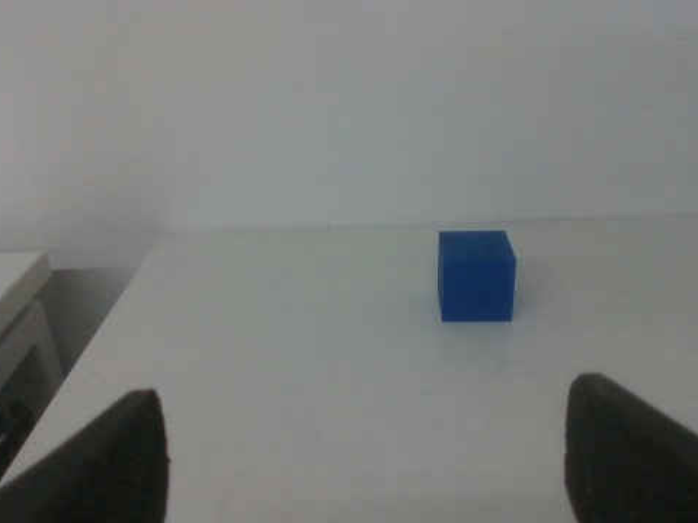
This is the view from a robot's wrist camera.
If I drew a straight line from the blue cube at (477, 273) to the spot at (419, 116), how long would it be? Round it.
It's about 0.20m.
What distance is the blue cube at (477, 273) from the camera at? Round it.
Somewhere near 0.46m.
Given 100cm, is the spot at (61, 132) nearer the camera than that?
yep
